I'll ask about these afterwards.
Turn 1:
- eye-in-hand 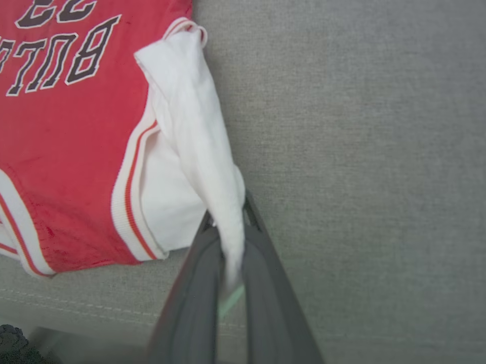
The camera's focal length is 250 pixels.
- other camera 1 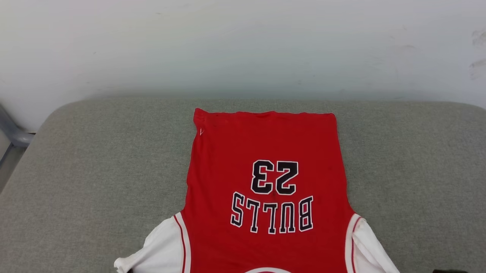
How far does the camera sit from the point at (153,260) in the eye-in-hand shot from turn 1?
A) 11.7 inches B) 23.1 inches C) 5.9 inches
C)

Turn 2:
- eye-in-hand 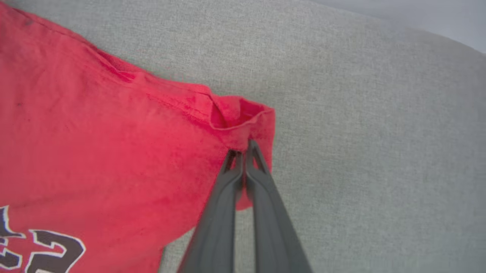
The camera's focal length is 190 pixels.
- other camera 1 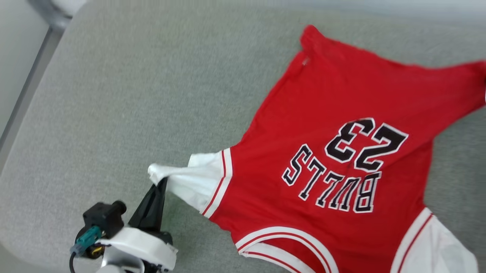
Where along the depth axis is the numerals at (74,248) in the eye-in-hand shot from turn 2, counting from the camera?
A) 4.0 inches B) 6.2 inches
B)

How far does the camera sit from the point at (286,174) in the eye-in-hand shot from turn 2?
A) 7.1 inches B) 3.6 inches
A)

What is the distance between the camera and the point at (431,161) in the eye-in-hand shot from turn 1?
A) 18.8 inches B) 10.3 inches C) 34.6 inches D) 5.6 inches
D)

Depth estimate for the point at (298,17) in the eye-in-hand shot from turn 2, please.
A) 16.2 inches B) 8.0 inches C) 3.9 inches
B)

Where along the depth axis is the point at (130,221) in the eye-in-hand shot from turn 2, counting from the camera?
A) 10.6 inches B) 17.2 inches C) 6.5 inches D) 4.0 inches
C)

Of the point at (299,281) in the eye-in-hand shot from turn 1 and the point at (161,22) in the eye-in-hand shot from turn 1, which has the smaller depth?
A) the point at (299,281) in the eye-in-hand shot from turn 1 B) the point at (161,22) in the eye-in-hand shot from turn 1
A)

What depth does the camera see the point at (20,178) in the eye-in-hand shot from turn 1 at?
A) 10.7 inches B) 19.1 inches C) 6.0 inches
C)

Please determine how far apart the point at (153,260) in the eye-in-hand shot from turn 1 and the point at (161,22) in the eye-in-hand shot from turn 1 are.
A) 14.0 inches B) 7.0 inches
B)

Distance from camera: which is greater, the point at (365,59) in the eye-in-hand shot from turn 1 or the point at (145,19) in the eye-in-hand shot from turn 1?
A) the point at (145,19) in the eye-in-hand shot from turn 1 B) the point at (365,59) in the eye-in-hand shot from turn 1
A)

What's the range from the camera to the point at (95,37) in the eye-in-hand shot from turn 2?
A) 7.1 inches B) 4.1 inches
A)

